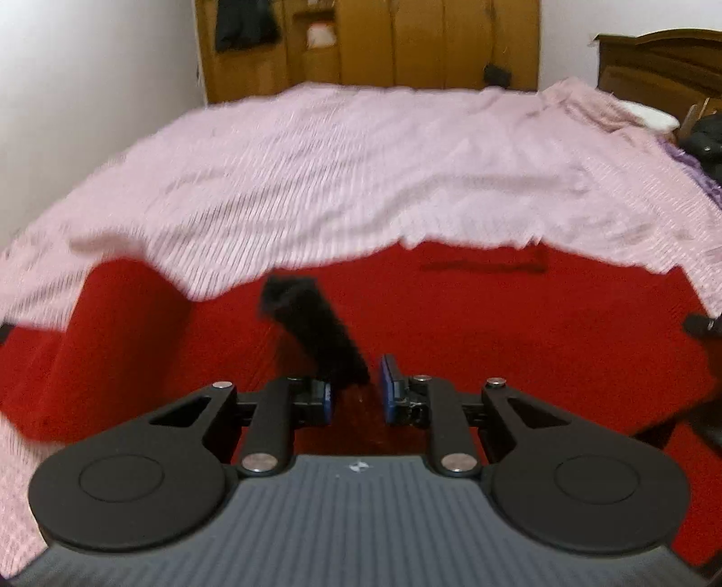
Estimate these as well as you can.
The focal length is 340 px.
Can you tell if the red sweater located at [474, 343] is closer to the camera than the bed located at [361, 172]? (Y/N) Y.
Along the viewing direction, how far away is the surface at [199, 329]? Approx. 22.7 cm.
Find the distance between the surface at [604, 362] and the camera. Approx. 18.3 cm.
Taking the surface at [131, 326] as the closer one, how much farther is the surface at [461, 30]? Approx. 169.4 cm.
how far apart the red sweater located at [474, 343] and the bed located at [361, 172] Approx. 31.0 cm.
